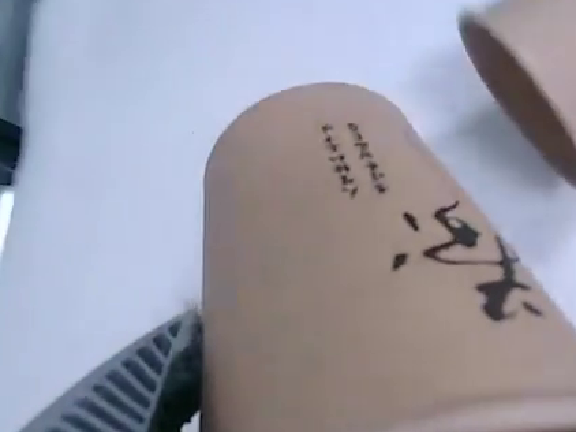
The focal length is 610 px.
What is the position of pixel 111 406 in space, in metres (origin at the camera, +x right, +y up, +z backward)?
(-0.029, -0.031, -0.098)

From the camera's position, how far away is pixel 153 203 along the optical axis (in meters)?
0.36

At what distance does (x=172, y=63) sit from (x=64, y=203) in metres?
0.13

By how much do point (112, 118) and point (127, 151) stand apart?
0.03 m

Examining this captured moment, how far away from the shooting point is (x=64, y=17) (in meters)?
0.47

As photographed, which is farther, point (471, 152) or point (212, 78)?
point (212, 78)

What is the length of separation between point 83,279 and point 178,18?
0.17 meters

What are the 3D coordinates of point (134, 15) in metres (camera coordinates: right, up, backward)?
(-0.103, 0.134, -0.409)

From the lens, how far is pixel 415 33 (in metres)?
0.27

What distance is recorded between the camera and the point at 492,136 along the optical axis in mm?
240

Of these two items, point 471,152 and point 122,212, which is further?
point 122,212

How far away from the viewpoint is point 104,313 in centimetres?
36.7

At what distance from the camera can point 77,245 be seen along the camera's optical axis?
39.8 cm

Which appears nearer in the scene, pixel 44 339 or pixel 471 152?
pixel 471 152

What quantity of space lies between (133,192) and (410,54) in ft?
0.61

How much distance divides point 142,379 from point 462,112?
18.4 cm

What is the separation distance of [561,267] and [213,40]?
22.3 cm

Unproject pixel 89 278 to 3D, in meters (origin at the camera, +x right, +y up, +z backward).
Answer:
(-0.126, -0.039, -0.383)

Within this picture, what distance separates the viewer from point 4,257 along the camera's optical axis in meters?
0.46

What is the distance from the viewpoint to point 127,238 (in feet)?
1.20

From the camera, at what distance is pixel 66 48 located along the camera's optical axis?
1.511ft
